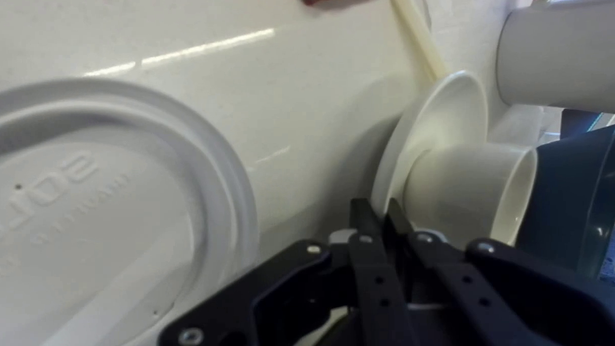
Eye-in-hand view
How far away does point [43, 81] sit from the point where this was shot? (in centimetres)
The depth is 8.1cm.
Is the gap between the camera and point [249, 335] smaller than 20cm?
Yep.
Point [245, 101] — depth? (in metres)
Approximately 0.133m.
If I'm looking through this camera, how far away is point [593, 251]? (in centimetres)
The camera is 39.0cm from point [593, 251].
